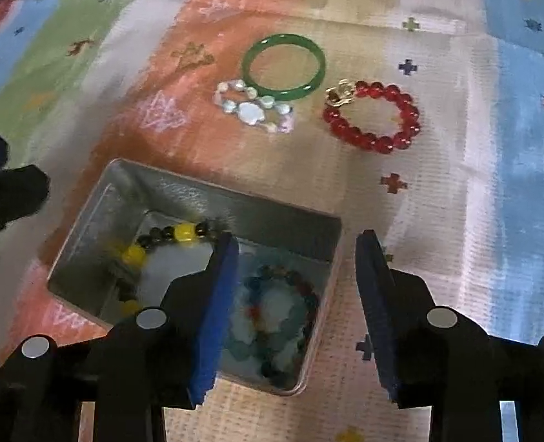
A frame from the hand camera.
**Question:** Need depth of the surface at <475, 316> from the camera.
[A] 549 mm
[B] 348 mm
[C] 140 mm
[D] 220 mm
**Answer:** [D]

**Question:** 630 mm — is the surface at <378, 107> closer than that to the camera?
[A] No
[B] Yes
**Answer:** [B]

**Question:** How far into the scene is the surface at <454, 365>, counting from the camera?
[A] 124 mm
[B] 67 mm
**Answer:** [B]

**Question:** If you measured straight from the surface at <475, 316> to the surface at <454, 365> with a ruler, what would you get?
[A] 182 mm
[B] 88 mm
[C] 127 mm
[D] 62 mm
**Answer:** [A]

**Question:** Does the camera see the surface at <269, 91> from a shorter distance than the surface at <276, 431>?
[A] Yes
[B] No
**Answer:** [B]

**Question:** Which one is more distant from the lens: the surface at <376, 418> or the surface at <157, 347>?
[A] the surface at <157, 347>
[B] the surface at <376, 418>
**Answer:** [B]

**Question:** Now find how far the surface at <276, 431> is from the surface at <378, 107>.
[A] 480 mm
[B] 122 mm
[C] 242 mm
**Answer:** [C]

